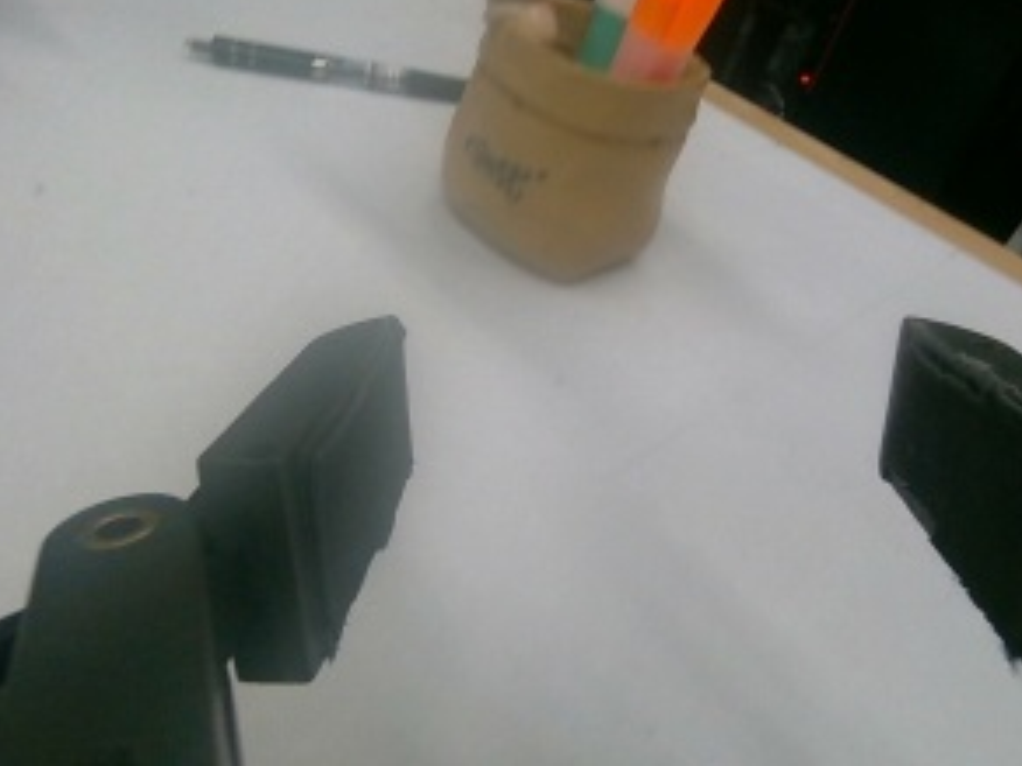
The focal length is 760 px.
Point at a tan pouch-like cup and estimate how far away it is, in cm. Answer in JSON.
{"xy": [565, 145], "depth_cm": 24.3}
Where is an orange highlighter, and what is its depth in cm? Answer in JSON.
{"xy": [666, 40], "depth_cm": 22.4}
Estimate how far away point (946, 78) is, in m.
1.587
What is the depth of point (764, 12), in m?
1.868
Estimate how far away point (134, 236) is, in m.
0.233
